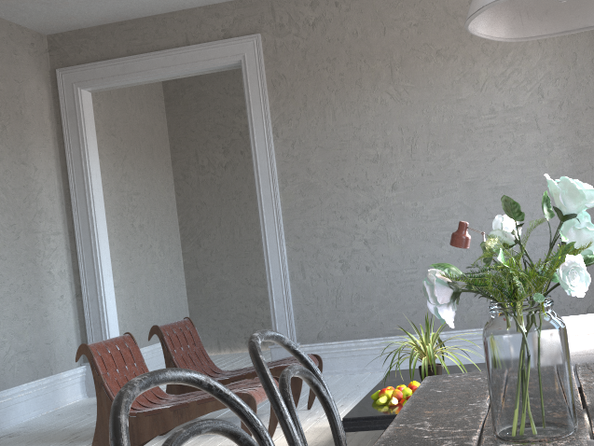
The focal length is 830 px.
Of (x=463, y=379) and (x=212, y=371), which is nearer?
(x=463, y=379)

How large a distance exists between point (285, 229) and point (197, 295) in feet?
10.1

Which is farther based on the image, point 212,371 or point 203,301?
point 203,301

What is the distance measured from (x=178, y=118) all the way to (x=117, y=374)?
568 cm

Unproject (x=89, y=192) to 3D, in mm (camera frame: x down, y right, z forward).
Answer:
(-269, -1851, 7618)

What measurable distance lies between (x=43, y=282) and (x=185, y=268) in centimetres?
283

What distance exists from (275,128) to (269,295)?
4.70ft

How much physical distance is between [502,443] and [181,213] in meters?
8.86

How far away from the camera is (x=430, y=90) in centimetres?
676

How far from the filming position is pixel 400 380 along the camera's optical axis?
458 centimetres

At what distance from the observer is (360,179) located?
693 centimetres

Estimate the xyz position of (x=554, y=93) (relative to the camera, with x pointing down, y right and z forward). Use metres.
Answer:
(-1.03, 2.05, 6.48)

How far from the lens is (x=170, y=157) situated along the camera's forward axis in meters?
9.98

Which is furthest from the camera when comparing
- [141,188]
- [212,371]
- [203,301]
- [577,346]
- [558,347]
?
[203,301]

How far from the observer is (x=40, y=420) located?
6.63 meters

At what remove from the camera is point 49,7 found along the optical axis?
7.02 m

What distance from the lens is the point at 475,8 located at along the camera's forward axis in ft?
4.88

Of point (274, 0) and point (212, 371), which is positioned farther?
point (274, 0)

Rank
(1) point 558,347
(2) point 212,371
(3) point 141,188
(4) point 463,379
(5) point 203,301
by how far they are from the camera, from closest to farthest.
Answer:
(1) point 558,347, (4) point 463,379, (2) point 212,371, (3) point 141,188, (5) point 203,301

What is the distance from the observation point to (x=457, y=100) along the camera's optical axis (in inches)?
264

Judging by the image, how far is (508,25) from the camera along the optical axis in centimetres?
169

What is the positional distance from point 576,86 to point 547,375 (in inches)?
224

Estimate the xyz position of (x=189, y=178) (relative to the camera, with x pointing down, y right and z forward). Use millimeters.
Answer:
(-520, -1258, 9915)
